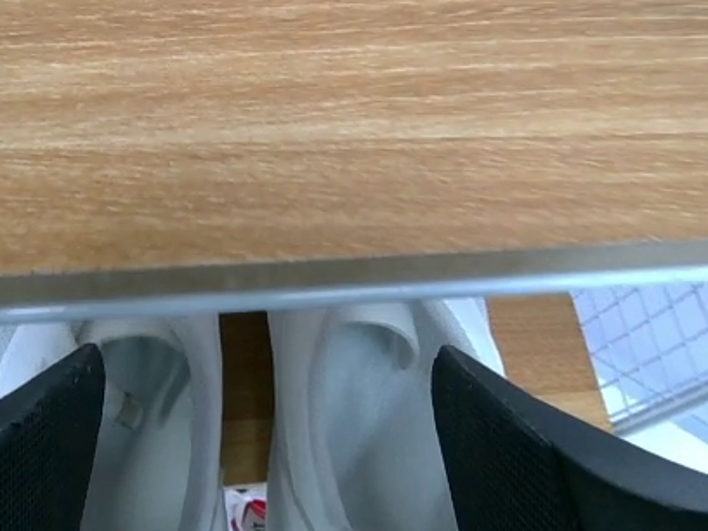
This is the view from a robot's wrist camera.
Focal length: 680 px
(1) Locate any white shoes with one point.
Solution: (143, 507)
